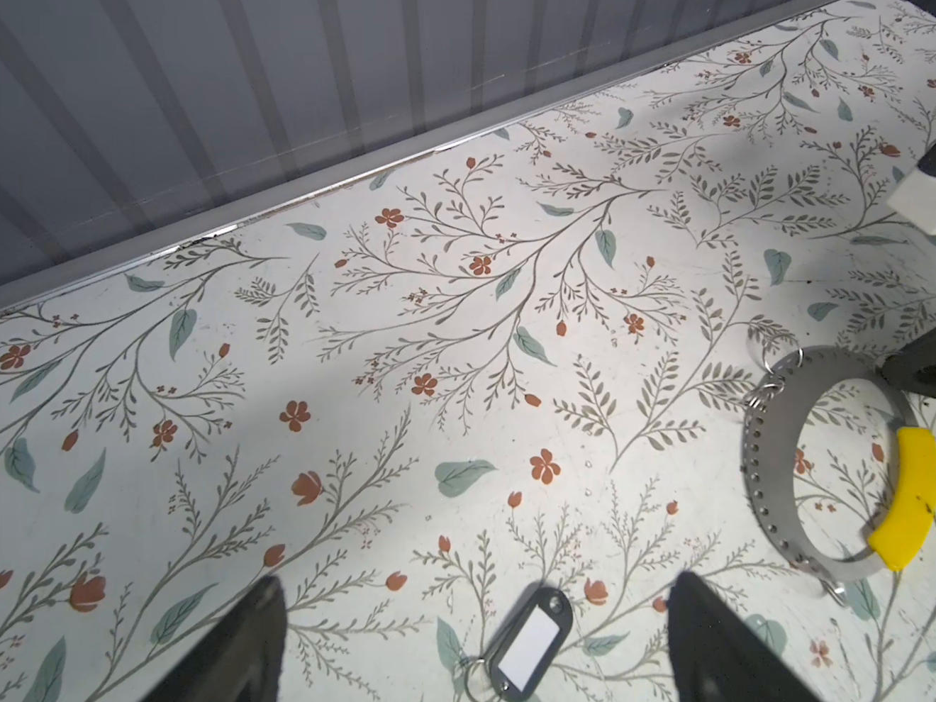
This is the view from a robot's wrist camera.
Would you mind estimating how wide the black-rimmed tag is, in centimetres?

approximately 2.4 cm

